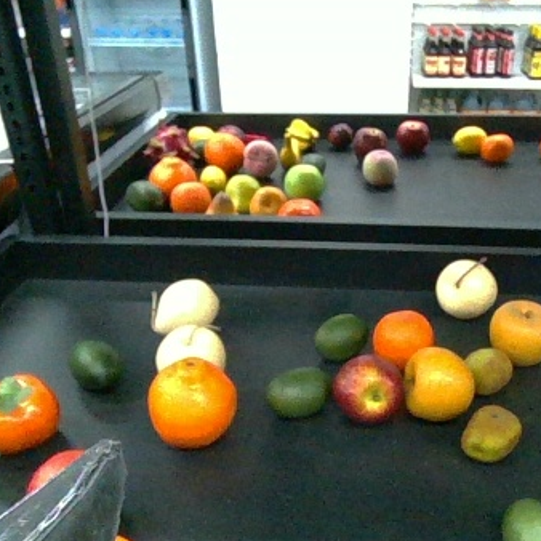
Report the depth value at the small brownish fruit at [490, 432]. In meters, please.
0.683 meters
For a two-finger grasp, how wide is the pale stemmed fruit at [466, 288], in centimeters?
9.0 centimeters
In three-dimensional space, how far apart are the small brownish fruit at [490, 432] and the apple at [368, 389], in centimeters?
14.1 centimeters
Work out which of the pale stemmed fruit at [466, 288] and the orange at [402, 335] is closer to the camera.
the orange
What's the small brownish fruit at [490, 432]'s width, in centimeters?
5.8 centimeters
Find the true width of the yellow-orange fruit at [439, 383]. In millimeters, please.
80 millimeters
